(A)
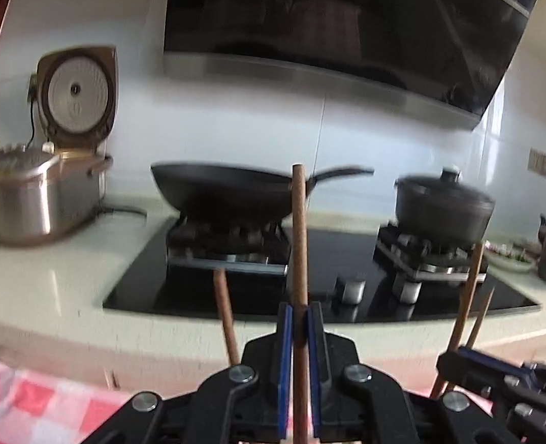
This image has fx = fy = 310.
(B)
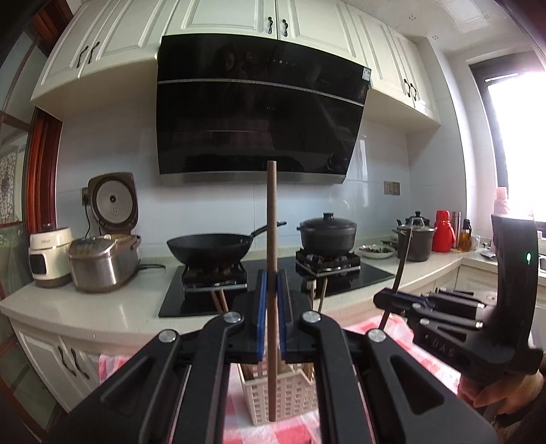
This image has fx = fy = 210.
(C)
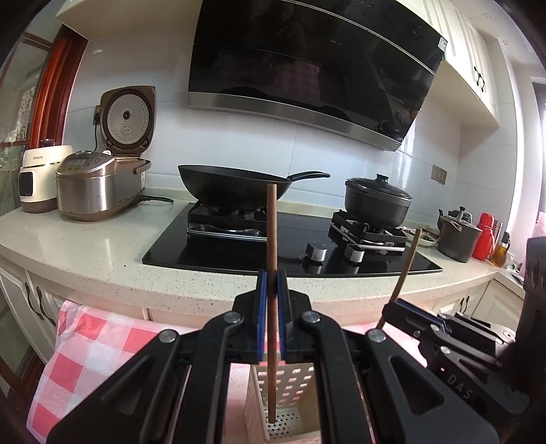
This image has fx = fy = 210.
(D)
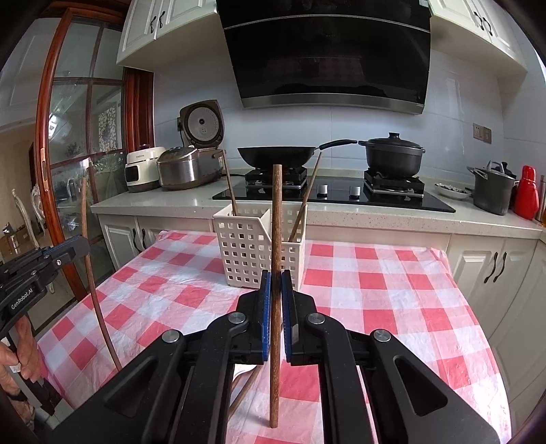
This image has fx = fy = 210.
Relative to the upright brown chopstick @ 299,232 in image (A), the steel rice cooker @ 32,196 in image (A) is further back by 29.7 centimetres.
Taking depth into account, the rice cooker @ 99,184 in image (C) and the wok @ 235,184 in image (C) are 37.5 centimetres apart.
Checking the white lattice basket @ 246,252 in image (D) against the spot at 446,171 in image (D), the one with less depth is the white lattice basket @ 246,252 in image (D).
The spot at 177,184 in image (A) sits 47.0 centimetres from the camera.
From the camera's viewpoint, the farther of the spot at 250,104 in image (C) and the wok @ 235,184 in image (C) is the spot at 250,104 in image (C).
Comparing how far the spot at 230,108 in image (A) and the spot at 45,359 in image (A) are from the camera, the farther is the spot at 230,108 in image (A).
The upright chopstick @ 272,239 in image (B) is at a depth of 12.4 centimetres.
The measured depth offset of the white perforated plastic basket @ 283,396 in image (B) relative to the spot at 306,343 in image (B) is 17.3 centimetres.
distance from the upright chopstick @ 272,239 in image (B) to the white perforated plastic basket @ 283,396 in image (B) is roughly 27.7 centimetres
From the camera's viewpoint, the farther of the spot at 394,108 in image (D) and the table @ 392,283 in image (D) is the spot at 394,108 in image (D).
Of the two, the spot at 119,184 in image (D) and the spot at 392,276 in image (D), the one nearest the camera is the spot at 392,276 in image (D).
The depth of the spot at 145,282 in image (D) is 39.6 centimetres.
